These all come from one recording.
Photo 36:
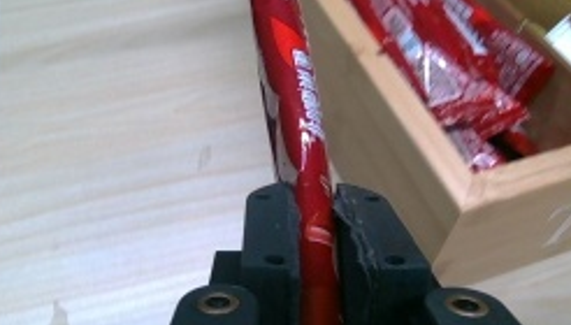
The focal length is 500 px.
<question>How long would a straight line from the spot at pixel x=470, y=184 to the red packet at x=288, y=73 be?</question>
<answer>9.3 centimetres</answer>
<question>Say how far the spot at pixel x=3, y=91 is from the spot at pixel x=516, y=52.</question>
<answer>28.0 centimetres</answer>
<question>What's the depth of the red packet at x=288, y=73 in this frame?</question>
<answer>10.3 centimetres</answer>
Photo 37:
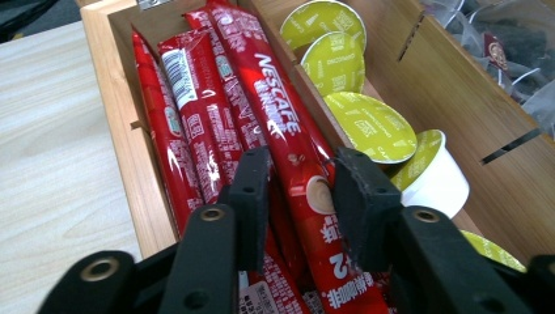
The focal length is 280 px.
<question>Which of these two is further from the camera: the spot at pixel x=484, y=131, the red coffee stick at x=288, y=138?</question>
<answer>the spot at pixel x=484, y=131</answer>
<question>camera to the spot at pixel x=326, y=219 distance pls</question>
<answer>8.9 centimetres</answer>
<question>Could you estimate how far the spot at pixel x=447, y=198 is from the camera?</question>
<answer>12.2 centimetres</answer>
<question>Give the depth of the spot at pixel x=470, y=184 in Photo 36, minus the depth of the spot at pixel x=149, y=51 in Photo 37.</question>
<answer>4.7 centimetres</answer>
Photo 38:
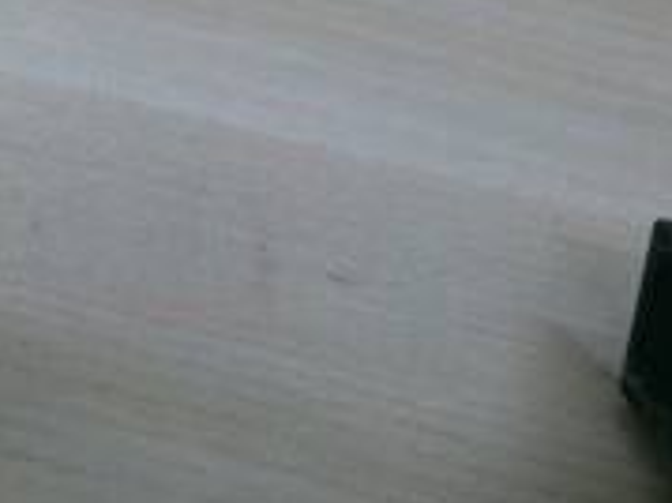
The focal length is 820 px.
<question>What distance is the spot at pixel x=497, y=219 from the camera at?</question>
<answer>11.6 centimetres</answer>
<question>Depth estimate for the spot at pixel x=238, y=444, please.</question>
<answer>9.8 centimetres</answer>
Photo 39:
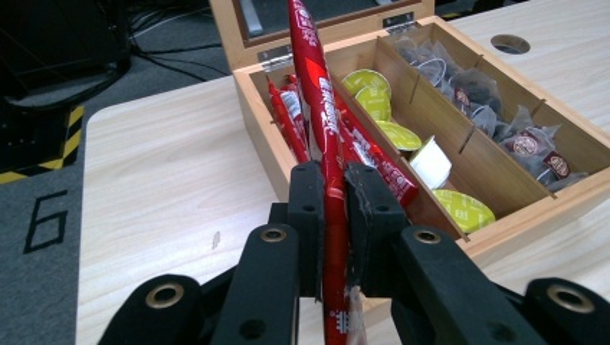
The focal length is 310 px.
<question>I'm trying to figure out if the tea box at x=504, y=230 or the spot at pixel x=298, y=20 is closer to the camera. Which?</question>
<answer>the spot at pixel x=298, y=20</answer>
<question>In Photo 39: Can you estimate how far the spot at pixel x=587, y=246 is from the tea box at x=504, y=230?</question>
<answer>13.5 centimetres</answer>
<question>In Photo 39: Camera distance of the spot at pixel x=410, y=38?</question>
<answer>32.6 centimetres</answer>
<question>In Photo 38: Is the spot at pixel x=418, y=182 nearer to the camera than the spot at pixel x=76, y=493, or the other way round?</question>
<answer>the spot at pixel x=76, y=493</answer>
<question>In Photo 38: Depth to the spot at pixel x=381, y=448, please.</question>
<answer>10.1 centimetres</answer>
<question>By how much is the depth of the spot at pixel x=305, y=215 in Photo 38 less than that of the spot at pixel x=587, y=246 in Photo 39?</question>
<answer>14.1 centimetres</answer>
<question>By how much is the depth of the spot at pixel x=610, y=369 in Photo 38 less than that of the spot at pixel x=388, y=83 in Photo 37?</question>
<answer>6.4 centimetres</answer>
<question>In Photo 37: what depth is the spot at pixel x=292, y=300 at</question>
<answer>8.8 centimetres</answer>
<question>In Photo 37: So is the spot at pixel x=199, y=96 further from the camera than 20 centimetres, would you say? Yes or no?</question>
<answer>no</answer>
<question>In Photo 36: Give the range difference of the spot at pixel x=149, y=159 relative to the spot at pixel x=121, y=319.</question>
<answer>5.7 centimetres</answer>
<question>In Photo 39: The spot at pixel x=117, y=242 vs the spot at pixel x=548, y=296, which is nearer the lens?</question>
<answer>the spot at pixel x=548, y=296</answer>
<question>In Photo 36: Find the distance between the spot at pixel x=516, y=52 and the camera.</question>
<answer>22.6 centimetres</answer>
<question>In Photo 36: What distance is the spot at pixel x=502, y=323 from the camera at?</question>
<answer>6.3 centimetres</answer>
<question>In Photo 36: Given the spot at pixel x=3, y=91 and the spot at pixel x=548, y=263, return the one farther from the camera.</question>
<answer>the spot at pixel x=3, y=91</answer>
